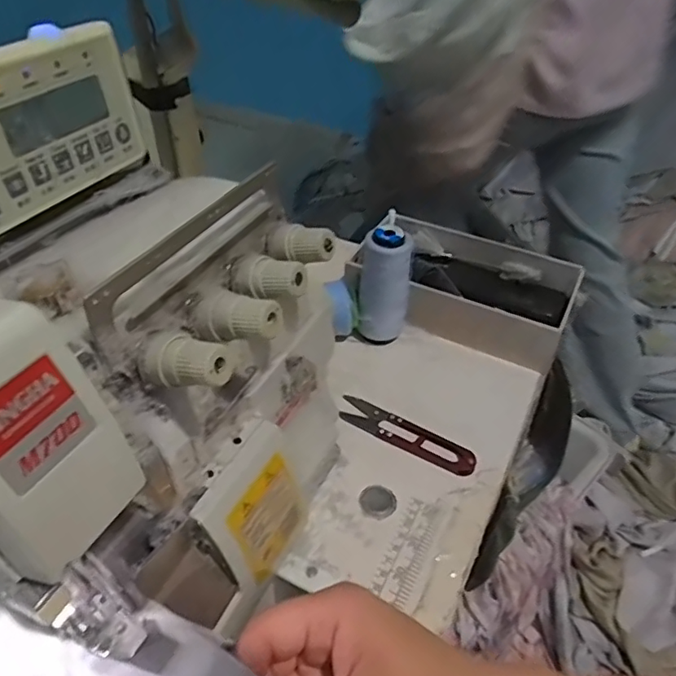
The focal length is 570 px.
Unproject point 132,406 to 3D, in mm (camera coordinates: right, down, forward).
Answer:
(-86, 29, 236)

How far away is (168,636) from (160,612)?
0.01 m

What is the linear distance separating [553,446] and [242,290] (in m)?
0.39

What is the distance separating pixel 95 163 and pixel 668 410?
1.32m

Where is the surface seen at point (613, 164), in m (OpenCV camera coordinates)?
(0.493, -0.311, 1.014)

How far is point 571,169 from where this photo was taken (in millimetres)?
955

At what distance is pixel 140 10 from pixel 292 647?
1.813 ft

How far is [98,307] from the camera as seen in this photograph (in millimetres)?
214

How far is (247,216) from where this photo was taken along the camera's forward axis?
29.3cm

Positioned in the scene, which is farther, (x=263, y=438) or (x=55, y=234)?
(x=263, y=438)

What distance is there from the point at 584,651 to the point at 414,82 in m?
1.03

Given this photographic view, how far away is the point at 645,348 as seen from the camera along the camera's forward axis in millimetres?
1222

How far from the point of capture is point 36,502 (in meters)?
0.18

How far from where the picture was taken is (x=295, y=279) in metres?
0.27

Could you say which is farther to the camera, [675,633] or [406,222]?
[675,633]

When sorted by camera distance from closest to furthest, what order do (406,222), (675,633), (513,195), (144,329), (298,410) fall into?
1. (144,329)
2. (298,410)
3. (406,222)
4. (675,633)
5. (513,195)

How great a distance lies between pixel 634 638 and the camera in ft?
3.42

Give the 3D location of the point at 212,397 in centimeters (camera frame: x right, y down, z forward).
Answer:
(-6.4, 3.0, 28.8)

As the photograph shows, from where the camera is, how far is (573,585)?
106.9 cm

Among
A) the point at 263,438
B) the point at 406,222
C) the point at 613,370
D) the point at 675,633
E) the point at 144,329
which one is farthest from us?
the point at 613,370

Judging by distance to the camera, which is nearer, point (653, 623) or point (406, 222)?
point (406, 222)

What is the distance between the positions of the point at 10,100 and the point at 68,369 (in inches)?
5.50

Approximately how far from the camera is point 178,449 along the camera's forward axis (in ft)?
0.83
